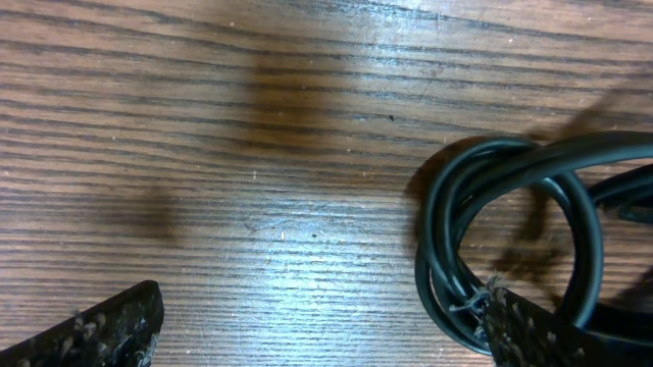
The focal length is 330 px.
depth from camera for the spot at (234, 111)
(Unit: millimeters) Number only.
98
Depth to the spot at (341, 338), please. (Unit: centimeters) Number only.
12.8
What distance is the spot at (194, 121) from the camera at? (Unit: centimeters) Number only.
9.8
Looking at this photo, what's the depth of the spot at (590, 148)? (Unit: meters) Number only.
0.098
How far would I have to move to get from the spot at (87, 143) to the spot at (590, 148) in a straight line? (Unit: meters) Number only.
0.150
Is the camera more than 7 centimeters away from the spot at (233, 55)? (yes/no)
Yes.
